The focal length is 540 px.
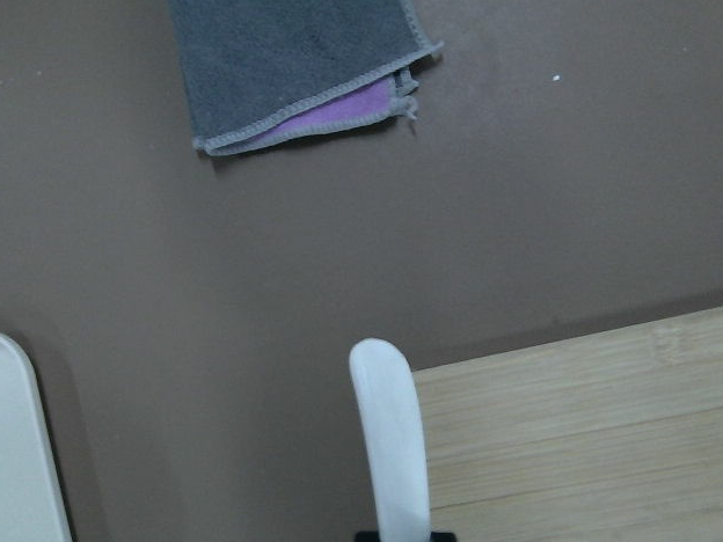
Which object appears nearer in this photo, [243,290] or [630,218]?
[630,218]

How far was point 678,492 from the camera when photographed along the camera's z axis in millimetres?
242

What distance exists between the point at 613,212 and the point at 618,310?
4.9 cm

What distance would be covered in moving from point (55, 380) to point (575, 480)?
0.283 metres

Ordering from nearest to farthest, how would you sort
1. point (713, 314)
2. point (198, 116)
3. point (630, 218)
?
point (713, 314), point (630, 218), point (198, 116)

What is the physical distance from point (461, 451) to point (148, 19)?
0.290 meters

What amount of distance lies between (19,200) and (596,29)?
33.2 centimetres

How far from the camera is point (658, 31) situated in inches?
10.44

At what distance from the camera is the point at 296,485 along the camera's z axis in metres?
0.285

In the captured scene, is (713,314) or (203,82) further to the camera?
(203,82)

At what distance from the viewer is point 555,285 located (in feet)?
0.881

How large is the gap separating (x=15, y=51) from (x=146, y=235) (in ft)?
0.461

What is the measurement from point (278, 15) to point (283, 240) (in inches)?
4.68

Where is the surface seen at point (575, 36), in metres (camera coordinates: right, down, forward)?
(0.108, -0.119, 0.271)

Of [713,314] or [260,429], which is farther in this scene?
[260,429]

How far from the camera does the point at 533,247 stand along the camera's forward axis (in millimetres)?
271

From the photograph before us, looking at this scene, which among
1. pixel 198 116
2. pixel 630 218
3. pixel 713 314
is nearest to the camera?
pixel 713 314

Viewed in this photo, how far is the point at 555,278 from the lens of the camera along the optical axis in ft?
0.882

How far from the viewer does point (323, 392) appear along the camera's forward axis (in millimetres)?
284

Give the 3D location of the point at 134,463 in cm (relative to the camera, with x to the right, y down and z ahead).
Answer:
(-12.6, 10.8, 29.8)

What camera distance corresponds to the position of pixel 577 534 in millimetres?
247

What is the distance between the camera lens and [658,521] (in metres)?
0.243

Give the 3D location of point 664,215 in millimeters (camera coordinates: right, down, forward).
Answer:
(148, -27, 262)
